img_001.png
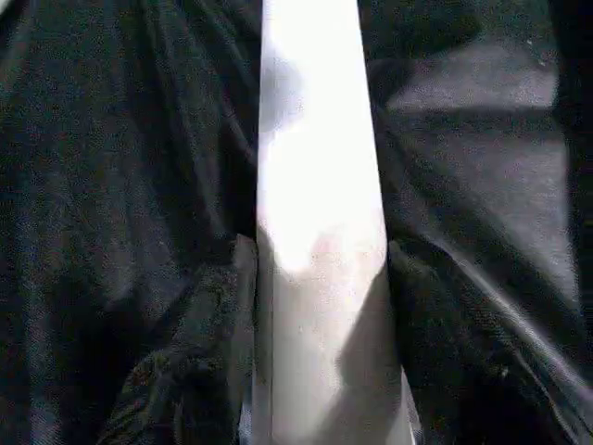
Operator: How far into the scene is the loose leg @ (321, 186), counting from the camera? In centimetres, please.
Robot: 10.1
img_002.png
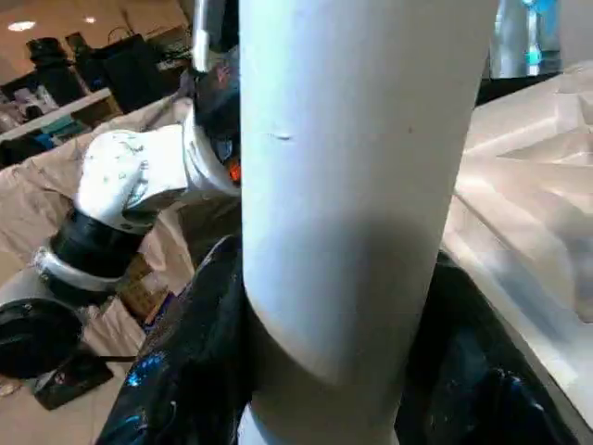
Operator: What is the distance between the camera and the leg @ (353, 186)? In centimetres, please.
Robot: 5.8
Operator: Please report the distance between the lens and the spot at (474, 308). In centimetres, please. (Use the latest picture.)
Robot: 7.1
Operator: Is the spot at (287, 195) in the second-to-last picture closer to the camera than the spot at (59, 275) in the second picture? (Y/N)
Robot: Y.
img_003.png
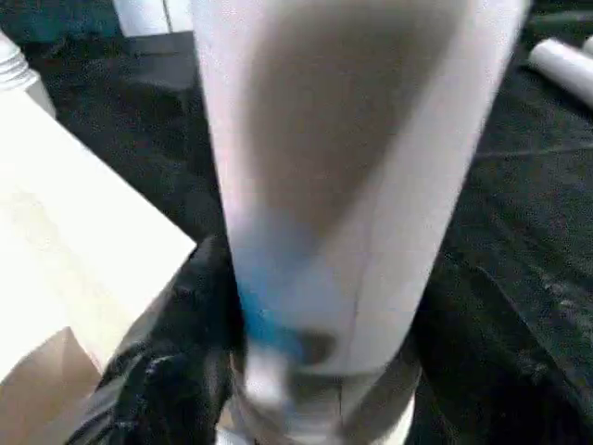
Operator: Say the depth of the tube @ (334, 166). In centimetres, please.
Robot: 5.0
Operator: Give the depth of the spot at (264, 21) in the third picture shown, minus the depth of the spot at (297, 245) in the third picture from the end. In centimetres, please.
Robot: -5.3
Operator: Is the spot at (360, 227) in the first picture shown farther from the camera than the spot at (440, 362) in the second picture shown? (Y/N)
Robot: Y.
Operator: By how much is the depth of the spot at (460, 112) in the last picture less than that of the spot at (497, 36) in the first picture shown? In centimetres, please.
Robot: 9.6
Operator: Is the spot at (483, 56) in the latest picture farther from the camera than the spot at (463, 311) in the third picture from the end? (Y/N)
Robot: N.
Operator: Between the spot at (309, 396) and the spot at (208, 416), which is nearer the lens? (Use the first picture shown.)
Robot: spot at (208, 416)
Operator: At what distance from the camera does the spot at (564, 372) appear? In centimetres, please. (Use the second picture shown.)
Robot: 21.2
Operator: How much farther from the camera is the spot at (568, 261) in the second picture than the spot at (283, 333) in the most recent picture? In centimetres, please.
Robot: 21.0
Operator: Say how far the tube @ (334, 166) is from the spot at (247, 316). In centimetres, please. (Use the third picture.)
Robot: 4.3
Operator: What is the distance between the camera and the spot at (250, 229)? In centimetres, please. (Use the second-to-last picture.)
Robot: 7.1
